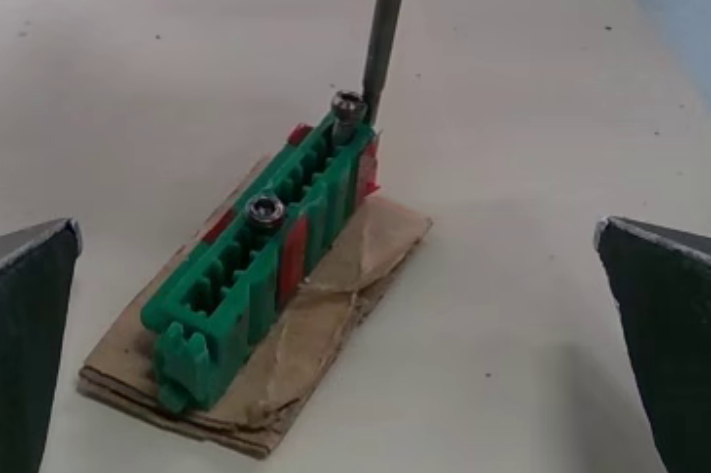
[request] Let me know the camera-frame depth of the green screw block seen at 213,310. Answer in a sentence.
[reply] The green screw block seen at 213,310 has a depth from the camera of 9.7 centimeters.
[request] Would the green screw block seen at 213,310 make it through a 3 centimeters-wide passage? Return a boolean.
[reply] true
